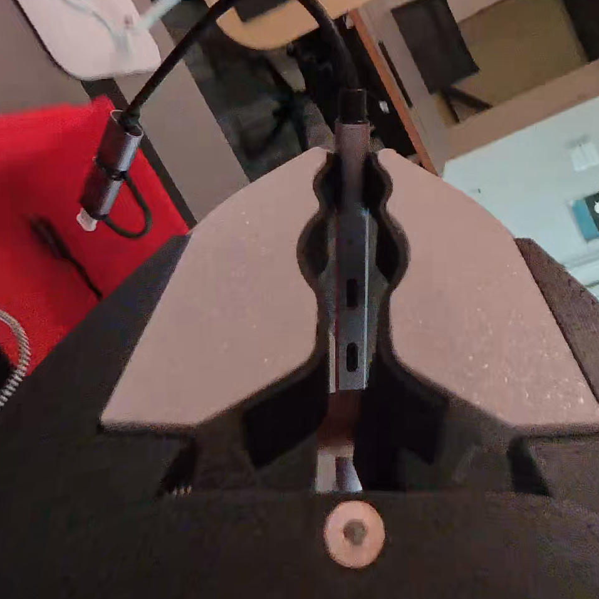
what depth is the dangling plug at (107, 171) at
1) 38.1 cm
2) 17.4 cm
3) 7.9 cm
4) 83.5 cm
2) 17.4 cm
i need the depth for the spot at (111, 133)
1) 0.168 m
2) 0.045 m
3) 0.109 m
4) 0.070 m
1) 0.168 m
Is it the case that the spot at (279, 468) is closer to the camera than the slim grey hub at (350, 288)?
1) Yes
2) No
2) No
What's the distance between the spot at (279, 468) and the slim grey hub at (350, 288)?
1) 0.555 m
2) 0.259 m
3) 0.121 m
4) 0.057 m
3) 0.121 m
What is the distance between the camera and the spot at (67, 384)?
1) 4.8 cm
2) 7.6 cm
2) 7.6 cm
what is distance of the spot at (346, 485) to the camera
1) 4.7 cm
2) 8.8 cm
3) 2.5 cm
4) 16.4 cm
4) 16.4 cm
